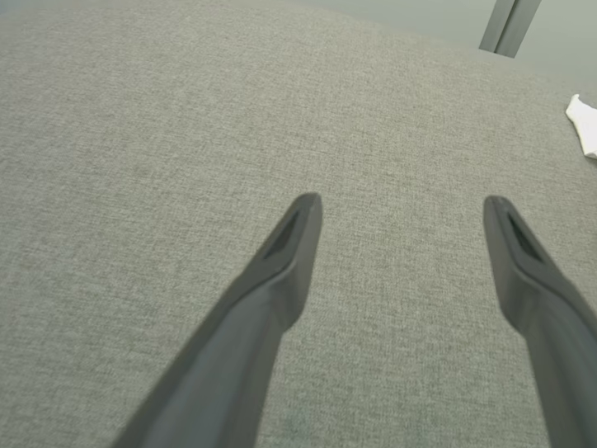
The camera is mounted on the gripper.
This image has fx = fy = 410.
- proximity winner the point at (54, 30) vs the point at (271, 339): the point at (271, 339)
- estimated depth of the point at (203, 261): 7.7 in
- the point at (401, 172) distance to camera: 9.4 in
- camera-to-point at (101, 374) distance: 6.7 in
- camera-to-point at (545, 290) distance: 2.6 in
